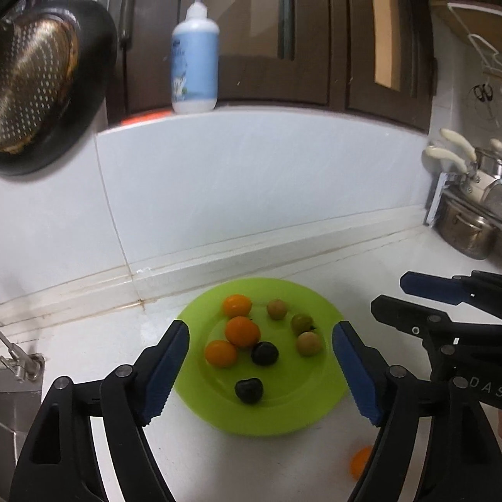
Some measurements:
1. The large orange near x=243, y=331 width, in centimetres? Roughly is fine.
Approximately 4cm.
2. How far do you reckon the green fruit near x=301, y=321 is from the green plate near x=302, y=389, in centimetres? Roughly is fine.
Approximately 8cm.
